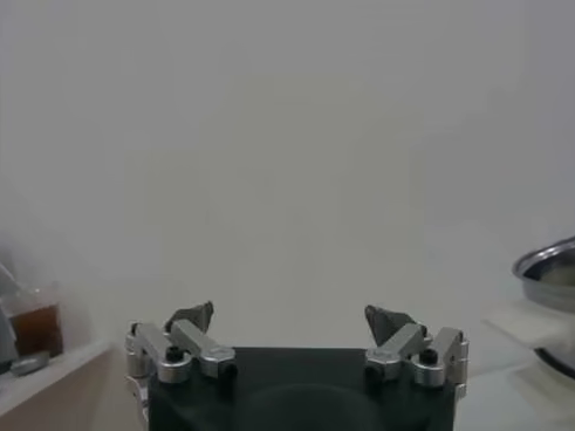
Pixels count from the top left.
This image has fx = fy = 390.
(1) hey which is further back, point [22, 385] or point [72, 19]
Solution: Point [72, 19]
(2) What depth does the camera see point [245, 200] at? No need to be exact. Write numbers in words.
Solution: Six hundred seventy-one millimetres
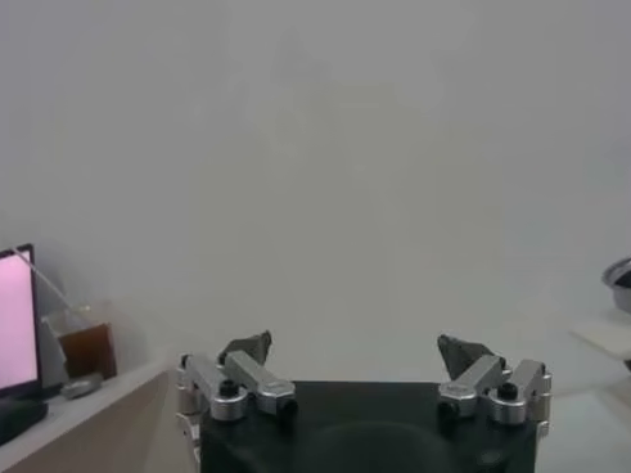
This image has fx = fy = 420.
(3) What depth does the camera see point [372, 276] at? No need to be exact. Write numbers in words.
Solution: Six hundred sixty-six millimetres
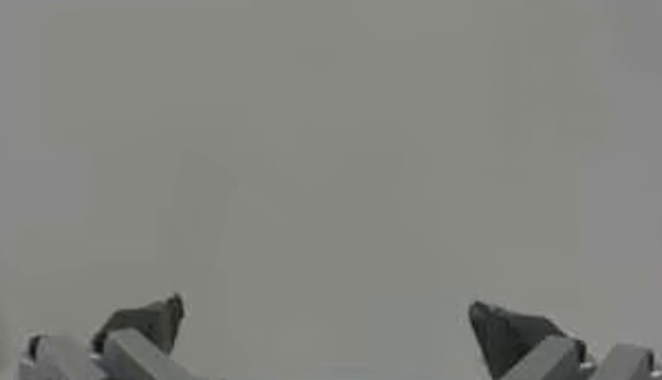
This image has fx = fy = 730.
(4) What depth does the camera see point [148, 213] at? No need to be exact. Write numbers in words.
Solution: Six hundred ninety-three millimetres
